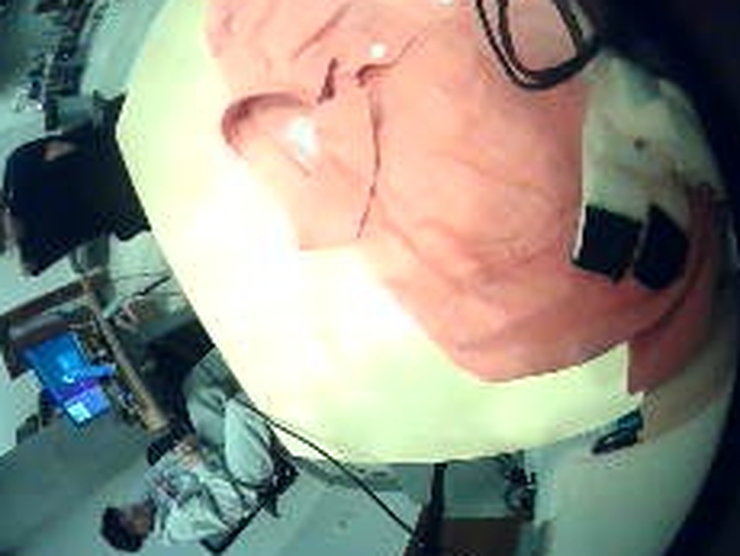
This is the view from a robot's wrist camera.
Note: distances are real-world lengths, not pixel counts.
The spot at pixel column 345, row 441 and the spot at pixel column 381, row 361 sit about 16.1 cm from each other.
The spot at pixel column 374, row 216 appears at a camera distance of 17.4 cm.
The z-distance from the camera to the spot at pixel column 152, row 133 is 24.2 cm.
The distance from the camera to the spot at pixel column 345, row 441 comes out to 28.8 cm.
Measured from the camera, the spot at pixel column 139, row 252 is 172.1 cm away.
